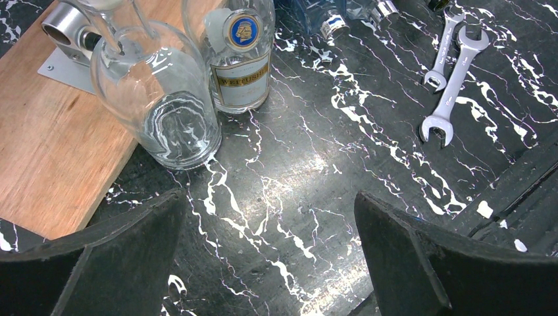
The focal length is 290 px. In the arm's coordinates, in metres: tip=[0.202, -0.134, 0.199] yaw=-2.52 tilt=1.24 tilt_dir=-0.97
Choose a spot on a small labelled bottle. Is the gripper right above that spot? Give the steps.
Small labelled bottle: pixel (229, 26)
Spot straight below the gripper: (261, 234)
Error right in the image ≈ -0.033 m
Error up in the image ≈ 0.155 m
Image right, in the arm's axes = (cos(yaw), sin(yaw)) = (cos(-2.52), sin(-2.52)) = (-0.813, -0.582)
Image up, in the arm's axes = (-sin(yaw), cos(yaw)) = (0.582, -0.813)
Move = error right * image right + error up * image up = -0.033 * (-0.813, -0.582) + 0.155 * (0.582, -0.813) = (0.117, -0.107) m
Goal = tip + move = (0.202, -0.134) + (0.117, -0.107) = (0.319, -0.241) m
Length of the move = sqrt(0.117^2 + (-0.107)^2) = 0.159 m
Lined up (within 0.02 m)? 0.159 >= 0.02, so no
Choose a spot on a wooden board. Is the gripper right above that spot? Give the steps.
Wooden board: pixel (66, 145)
Spot straight below the gripper: (261, 234)
Error right in the image ≈ -0.234 m
Error up in the image ≈ 0.100 m
Image right, in the arm's axes = (cos(yaw), sin(yaw)) = (cos(-2.52), sin(-2.52)) = (-0.813, -0.582)
Image up, in the arm's axes = (-sin(yaw), cos(yaw)) = (0.582, -0.813)
Move = error right * image right + error up * image up = -0.234 * (-0.813, -0.582) + 0.100 * (0.582, -0.813) = (0.248, 0.055) m
Goal = tip + move = (0.202, -0.134) + (0.248, 0.055) = (0.450, -0.079) m
Length of the move = sqrt(0.248^2 + 0.055^2) = 0.254 m
Lined up (within 0.02 m)? 0.254 >= 0.02, so no
